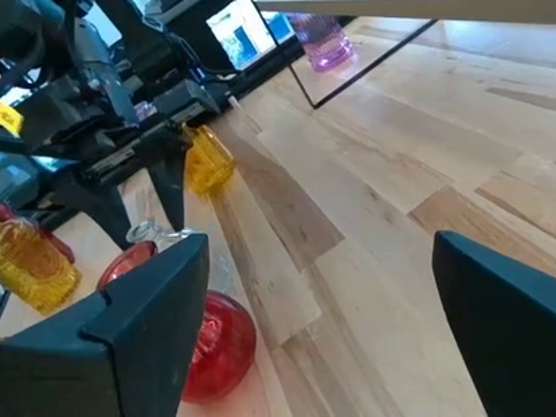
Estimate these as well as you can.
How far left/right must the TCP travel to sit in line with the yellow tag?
left by 8.1 in
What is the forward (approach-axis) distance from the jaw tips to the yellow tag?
7.7 in
